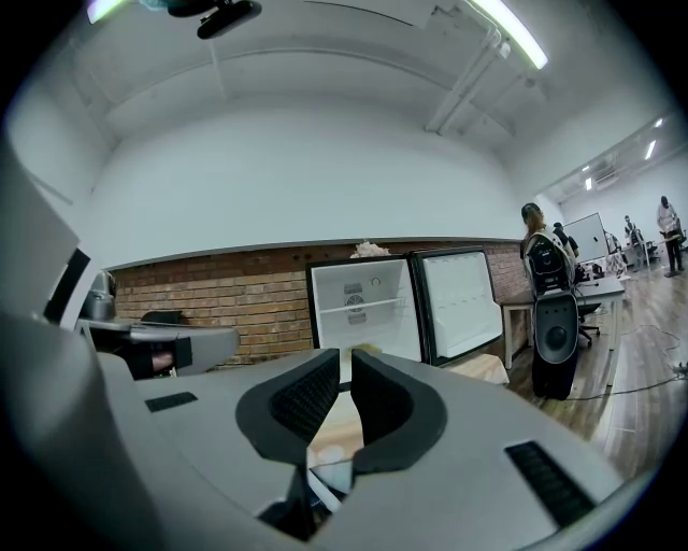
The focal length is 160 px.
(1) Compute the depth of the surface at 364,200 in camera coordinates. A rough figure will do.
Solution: It's roughly 105 cm from the lens.
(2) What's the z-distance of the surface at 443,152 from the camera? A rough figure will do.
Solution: Estimated at 139 cm.
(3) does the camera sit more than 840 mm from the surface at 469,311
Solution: No
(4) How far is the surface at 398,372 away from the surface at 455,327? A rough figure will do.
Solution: My estimate is 69 cm.
